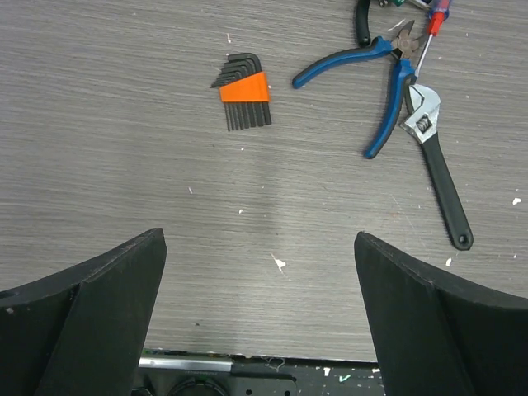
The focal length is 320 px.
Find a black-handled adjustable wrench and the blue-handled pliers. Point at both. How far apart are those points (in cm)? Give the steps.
Black-handled adjustable wrench: at (422, 101), depth: about 34.7 cm
Blue-handled pliers: at (402, 47), depth: about 33.9 cm
Difference in the image plane: about 6.0 cm
Depth difference = 34.7 - 33.9 = 0.8 cm
Straight-line distance = sqrt(difference in the image plane^2 + depth difference^2) = sqrt(6.0^2 + 0.8^2) = 6.1 cm
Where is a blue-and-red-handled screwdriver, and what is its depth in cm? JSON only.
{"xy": [439, 12], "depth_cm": 34.4}
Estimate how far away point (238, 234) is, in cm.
34.2
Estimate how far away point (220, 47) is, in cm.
34.1
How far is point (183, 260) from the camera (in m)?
0.337
